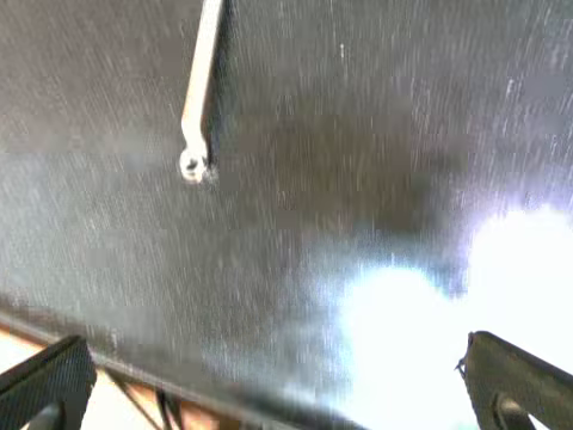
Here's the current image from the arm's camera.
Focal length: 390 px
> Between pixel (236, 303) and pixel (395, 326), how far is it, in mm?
102 mm
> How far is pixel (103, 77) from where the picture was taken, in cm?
29.2 cm
